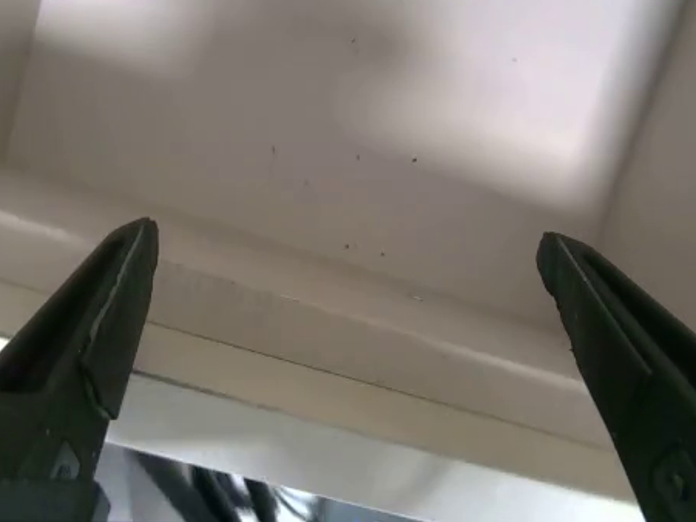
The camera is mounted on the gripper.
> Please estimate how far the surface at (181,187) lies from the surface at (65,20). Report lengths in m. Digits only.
0.099
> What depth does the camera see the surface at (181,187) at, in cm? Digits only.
26.5
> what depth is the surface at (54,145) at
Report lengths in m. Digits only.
0.252
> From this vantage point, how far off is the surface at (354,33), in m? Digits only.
0.267
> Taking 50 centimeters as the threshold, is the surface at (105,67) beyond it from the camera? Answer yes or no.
no
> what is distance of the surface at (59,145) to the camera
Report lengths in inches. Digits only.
9.9
